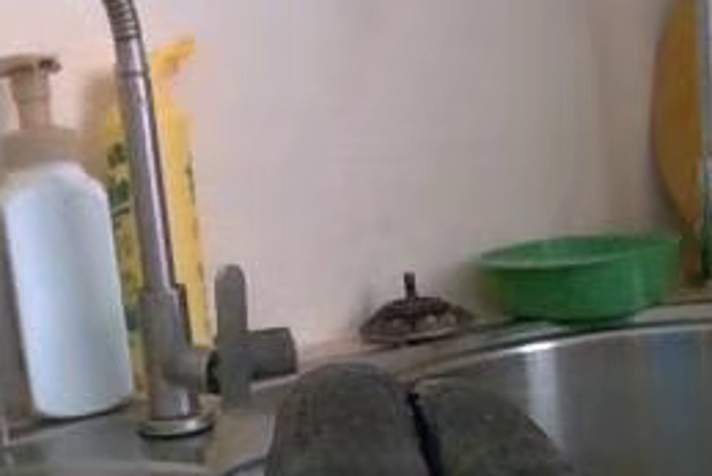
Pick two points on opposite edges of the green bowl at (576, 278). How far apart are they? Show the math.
Physical size ~ 12.0 cm
Edges: (494, 284), (675, 273)
Apparent size = sqrt((675 - 494)**2 + (284 - 273)**2) = 181 px
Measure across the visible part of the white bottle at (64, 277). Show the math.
Physical size ~ 18.2 cm
Edges: (29, 55), (87, 414)
Apparent size = sqrt((87 - 29)**2 + (414 - 55)**2) = 364 px
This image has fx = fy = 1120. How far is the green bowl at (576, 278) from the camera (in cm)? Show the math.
Distance = focal length * physical size / apparent size = 1120 * 12.0 / 181 = 74.3 cm
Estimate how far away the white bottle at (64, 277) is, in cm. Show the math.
Distance = focal length * physical size / apparent size = 1120 * 18.2 / 364 = 56.0 cm
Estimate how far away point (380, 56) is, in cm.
73.3
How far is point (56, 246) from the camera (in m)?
0.556
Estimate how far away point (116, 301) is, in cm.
57.0
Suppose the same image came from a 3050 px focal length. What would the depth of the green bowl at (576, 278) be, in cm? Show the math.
Distance = focal length * physical size / apparent size = 3050 * 12.0 / 181 = 202.2 cm
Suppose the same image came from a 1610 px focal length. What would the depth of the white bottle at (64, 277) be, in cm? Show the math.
Distance = focal length * physical size / apparent size = 1610 * 18.2 / 364 = 80.5 cm
